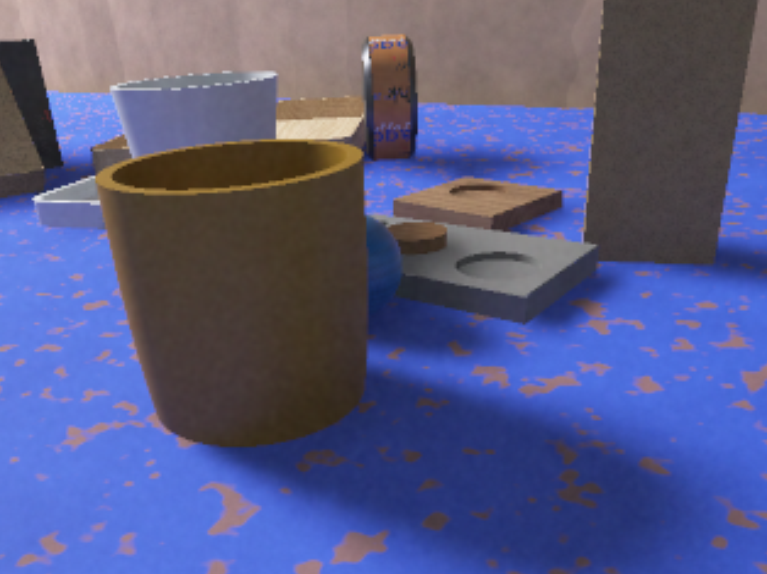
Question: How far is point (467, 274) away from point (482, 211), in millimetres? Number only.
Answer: 87

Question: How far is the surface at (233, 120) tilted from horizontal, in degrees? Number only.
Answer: 82

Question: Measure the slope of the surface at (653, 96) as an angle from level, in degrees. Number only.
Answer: 90

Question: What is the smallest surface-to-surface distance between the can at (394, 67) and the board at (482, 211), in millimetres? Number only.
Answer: 87

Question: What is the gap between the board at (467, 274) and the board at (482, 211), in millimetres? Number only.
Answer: 23

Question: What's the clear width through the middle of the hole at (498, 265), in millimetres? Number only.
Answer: 33

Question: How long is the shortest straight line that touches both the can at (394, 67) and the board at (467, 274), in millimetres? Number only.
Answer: 157

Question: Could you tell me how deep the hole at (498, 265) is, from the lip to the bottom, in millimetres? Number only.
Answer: 3

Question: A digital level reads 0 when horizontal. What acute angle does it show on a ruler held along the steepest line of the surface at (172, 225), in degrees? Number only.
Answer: 90

